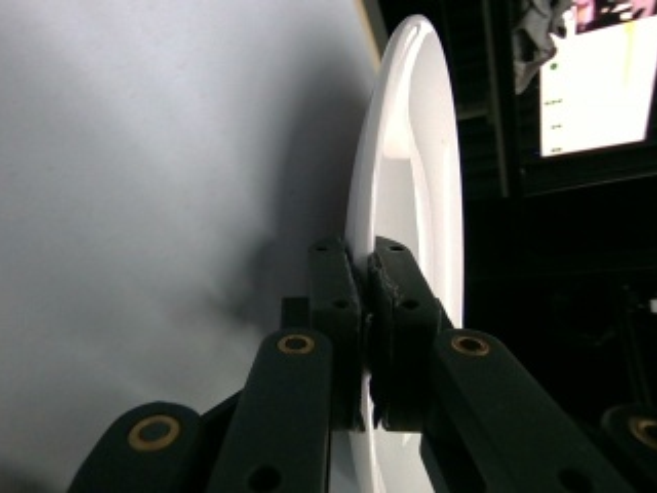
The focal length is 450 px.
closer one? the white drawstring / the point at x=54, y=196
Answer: This image doesn't seem to have a white drawstring in it.
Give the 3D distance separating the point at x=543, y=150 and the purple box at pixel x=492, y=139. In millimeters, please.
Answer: This image doesn't seem to have a purple box in it.
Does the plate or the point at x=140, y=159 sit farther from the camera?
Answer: Between the plate and the point at x=140, y=159, the more distant from the lens is the plate.
